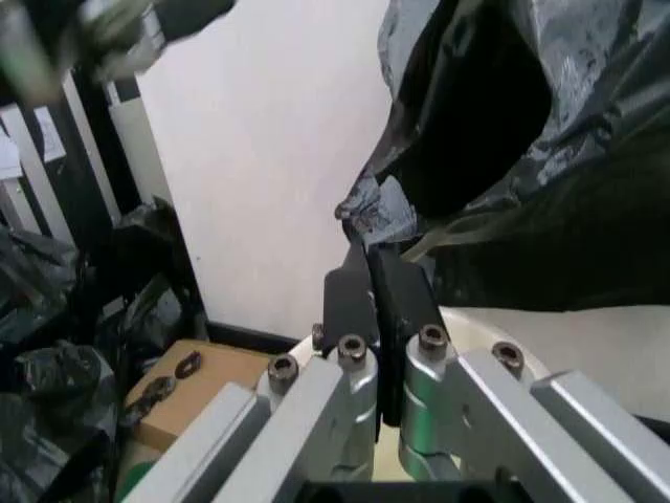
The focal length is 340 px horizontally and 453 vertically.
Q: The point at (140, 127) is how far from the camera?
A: The depth is 104.1 cm.
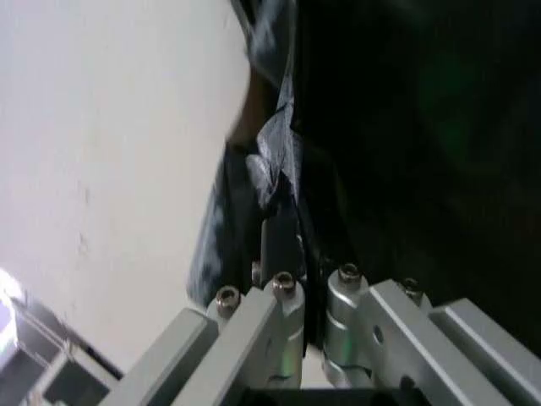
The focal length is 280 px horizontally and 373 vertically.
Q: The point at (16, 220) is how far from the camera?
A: The depth is 51.0 cm.
